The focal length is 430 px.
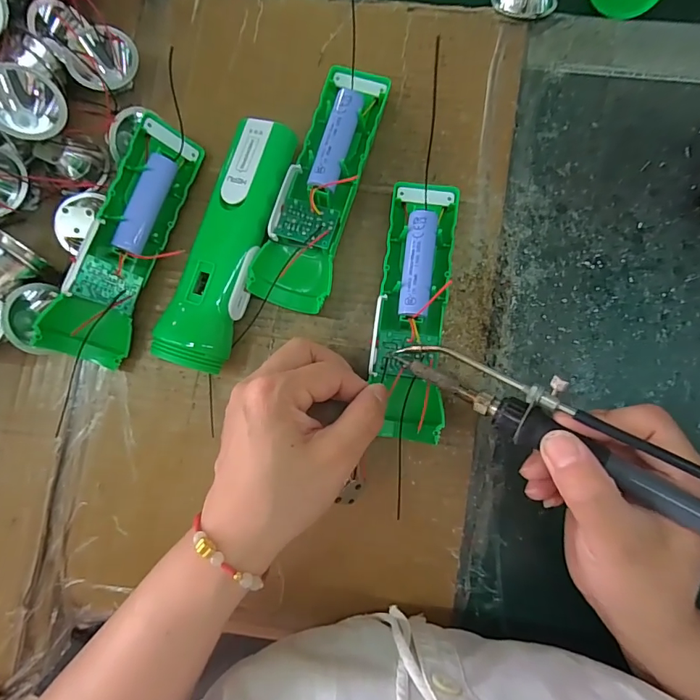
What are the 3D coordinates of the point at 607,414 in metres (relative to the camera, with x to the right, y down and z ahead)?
(0.124, 0.031, 0.209)

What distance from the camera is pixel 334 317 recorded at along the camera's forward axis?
0.946 feet

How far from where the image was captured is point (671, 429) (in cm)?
19.8

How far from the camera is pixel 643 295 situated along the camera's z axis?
280 millimetres

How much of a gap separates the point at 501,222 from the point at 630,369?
0.13 meters

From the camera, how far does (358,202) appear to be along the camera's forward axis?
29.1cm

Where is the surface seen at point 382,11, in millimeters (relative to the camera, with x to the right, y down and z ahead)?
(21, -225, 288)

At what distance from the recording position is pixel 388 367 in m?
0.26

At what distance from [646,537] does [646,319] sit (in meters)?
0.15

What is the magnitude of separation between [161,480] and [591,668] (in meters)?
0.27

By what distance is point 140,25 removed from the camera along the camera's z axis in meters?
0.30

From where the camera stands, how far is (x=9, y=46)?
25.6 centimetres

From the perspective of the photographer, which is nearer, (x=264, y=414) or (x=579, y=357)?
(x=264, y=414)

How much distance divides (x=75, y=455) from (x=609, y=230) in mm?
380

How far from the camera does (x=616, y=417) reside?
0.20 m

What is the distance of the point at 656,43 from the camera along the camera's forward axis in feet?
0.91

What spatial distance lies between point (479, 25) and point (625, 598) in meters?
0.34

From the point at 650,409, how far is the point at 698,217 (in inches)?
5.98

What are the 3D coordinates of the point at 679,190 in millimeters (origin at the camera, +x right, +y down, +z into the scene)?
(211, -102, 277)

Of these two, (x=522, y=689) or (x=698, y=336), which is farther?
(x=698, y=336)
